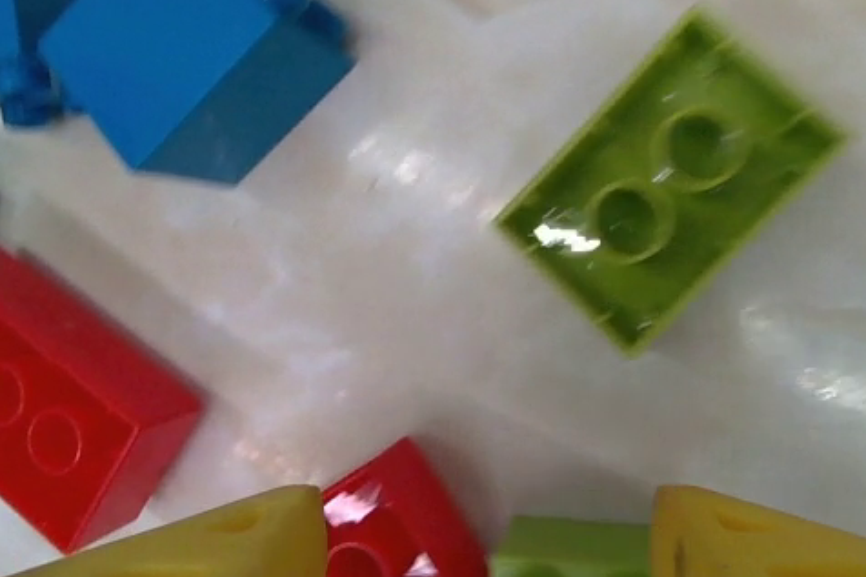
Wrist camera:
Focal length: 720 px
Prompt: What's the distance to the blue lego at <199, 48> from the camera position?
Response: 5 inches

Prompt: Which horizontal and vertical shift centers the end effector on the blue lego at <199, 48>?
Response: 2 inches to the left, 2 inches up

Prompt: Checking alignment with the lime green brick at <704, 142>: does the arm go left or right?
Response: right

